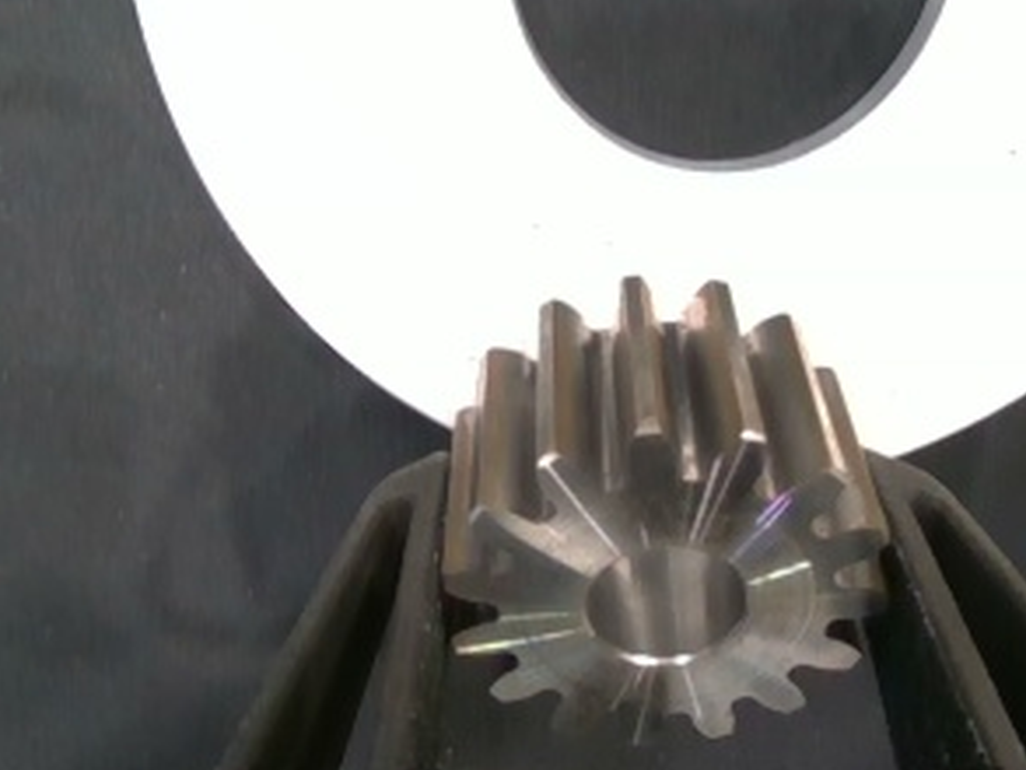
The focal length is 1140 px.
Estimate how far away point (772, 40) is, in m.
0.135
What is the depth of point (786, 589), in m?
0.104
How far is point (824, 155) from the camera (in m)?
0.138
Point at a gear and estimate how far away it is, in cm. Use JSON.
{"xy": [663, 526], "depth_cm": 10.2}
